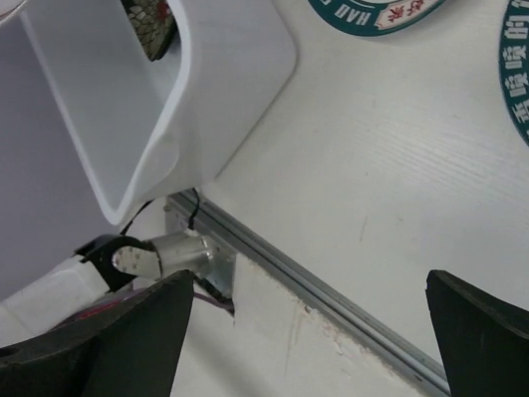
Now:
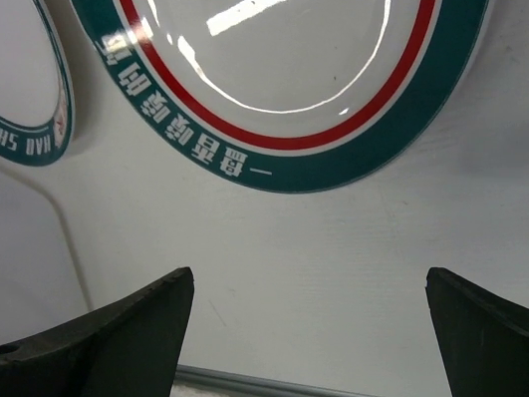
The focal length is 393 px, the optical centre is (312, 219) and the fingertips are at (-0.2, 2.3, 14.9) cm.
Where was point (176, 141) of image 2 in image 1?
[508, 90]
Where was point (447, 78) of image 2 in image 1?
out of view
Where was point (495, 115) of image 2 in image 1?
out of view
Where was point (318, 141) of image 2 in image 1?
out of view
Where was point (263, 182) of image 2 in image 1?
out of view
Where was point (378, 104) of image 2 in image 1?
out of view
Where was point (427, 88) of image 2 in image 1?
out of view
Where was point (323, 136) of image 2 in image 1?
out of view
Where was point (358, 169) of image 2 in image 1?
out of view
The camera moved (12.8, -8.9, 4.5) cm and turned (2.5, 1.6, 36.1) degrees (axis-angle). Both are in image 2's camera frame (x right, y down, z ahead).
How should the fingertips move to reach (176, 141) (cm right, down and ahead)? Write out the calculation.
Same point in image 1: (508, 90)
Lens distortion: small
Without the rotation = (508, 90) rotated by (-2.5, -1.6, -36.1) degrees = (387, 25)
Disparity in x = 387 - 176 = 211 px
Pixels from centre = 387 - 312 = 75 px
Depth = (focal length * move right - pixels from centre * move ahead) / disparity = (393 * 12.8 - 75 * 4.5) / 211 = (5030.4 - 337.5) / 211 = 4692.9 / 211 = 22.2 cm
Right of the camera = (x - centre x) * depth / focal length = (176 - 312) * 22.2 / 393 = -7.7 cm
Down from the camera = (y - centre y) * depth / focal length = (141 - 219) * 22.2 / 393 = -4.4 cm
Offset = (right, down, depth) - fingertips = (-7.7, -4.4, 22.2) - (-0.2, 2.3, 14.9) = (-7.5, -6.7, 7.3) cm
Would the fingertips close on that exact spot? no
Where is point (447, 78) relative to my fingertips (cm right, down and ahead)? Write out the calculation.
Same point in image 1: out of view, so can't triangulate
Depth by eye ≈ 14.9 cm
Right of the camera = (x - centre x) * depth / focal length = (447 - 312) * 14.9 / 393 = 5.1 cm
Down from the camera = (y - centre y) * depth / focal length = (78 - 219) * 14.9 / 393 = -5.3 cm
Offset = (right, down, depth) - fingertips = (5.1, -5.3, 14.9) - (-0.2, 2.3, 14.9) = (5.3, -7.6, 0.0) cm
Would the fingertips close on that exact spot? no
